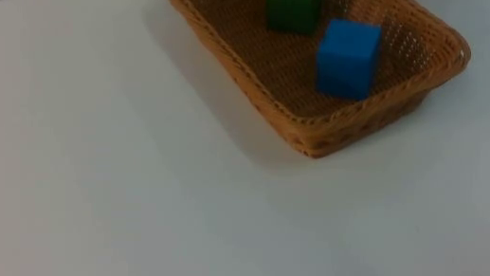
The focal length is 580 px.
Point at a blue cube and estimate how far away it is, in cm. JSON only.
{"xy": [348, 52], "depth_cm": 51.8}
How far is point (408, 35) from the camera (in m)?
0.565
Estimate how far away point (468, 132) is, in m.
0.540
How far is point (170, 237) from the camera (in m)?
0.469
